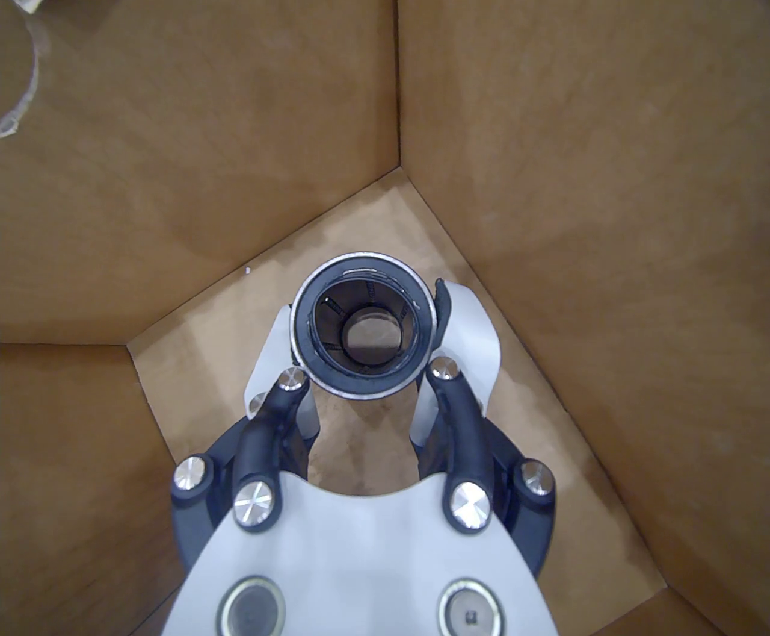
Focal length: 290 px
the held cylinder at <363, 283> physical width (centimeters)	4.9
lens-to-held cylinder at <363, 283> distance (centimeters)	10.5
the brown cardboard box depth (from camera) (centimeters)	7.7
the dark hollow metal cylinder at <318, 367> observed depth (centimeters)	9.7
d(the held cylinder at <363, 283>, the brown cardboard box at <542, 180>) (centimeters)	6.4
